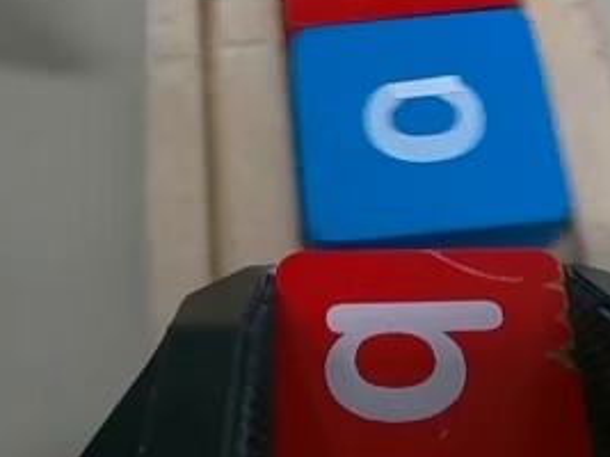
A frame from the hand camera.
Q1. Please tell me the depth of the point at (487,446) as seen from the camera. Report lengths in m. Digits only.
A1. 0.085

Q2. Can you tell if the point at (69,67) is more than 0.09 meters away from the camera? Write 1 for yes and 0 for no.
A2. 1

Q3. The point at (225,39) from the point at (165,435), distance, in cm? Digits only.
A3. 7.4

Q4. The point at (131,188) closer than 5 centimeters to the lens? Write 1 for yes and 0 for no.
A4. 0

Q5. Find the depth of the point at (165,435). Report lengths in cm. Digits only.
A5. 6.7

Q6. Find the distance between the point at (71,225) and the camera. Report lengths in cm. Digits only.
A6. 11.9

